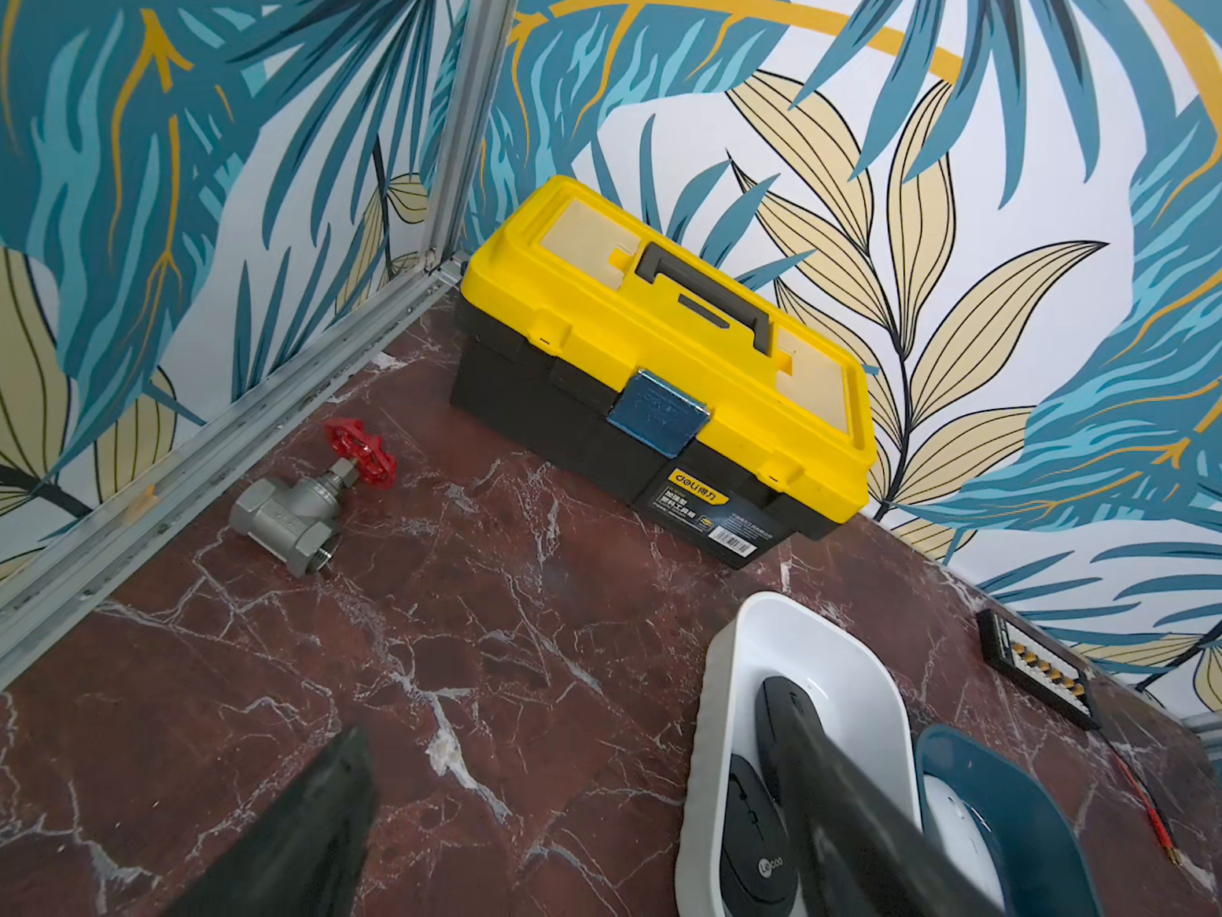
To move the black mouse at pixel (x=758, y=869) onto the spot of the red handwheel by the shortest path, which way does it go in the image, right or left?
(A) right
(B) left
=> B
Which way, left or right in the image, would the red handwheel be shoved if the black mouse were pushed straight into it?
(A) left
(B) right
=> A
